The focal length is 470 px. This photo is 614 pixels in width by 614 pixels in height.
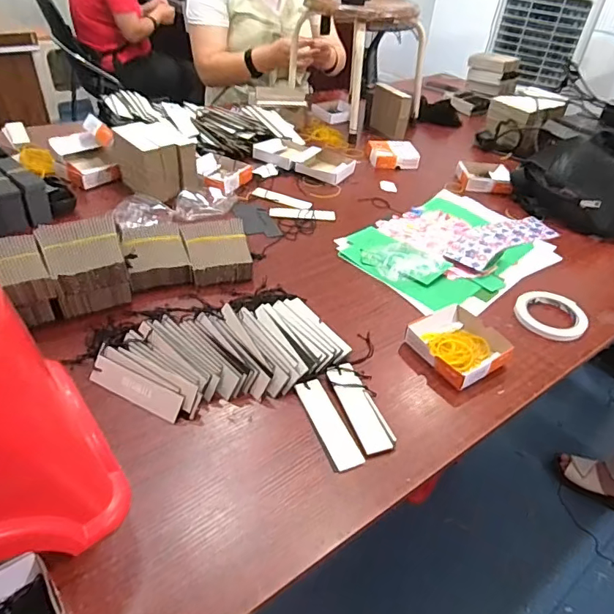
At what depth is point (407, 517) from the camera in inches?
48.53

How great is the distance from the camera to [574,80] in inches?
54.04

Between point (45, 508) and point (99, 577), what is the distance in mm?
77

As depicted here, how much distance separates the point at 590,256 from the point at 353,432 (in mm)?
672

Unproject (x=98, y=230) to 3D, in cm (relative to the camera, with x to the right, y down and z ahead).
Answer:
(-29.8, -11.0, 69.8)

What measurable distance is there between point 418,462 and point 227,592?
9.17 inches

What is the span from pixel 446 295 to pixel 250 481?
0.429 meters

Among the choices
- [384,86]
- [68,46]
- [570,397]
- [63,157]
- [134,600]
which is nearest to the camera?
[134,600]

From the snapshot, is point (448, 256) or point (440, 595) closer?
point (448, 256)

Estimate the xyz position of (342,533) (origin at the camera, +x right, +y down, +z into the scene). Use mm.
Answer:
(36, 219, 451)

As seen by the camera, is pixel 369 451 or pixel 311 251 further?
pixel 311 251

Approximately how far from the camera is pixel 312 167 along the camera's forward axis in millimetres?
1079

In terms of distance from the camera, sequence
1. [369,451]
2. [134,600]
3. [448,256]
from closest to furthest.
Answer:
[134,600] < [369,451] < [448,256]

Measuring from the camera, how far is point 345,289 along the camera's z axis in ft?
2.481

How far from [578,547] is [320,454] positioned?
1.073 meters

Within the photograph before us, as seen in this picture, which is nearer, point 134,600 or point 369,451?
point 134,600

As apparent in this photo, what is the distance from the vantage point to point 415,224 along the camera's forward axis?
92.6 cm

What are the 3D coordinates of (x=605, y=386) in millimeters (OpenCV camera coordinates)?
(1094, 293, 1682)

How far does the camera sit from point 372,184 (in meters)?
1.074

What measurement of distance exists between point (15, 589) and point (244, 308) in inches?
15.35

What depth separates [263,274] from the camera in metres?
0.776

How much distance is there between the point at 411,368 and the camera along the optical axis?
0.627 metres

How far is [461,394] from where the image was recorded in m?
0.598
